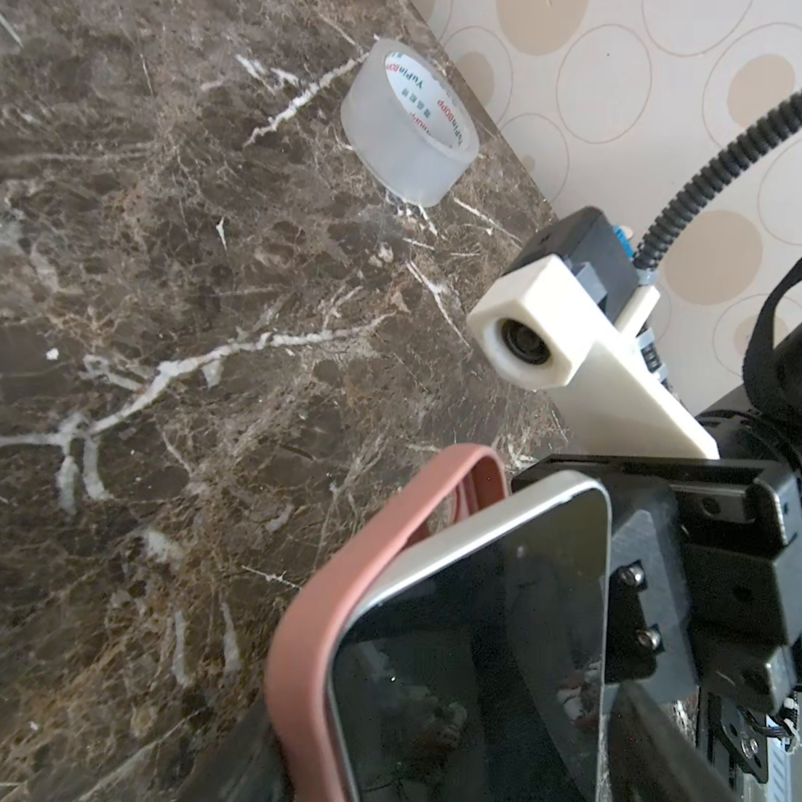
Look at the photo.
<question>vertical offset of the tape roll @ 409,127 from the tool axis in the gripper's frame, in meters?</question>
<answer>Move 0.112 meters up.</answer>
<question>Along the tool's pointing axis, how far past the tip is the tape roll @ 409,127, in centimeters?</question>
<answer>Around 32.0 centimeters forward.</answer>
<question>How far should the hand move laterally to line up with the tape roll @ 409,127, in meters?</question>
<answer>It comes to 0.025 meters left.</answer>
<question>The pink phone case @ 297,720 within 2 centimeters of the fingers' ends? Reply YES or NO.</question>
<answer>NO</answer>
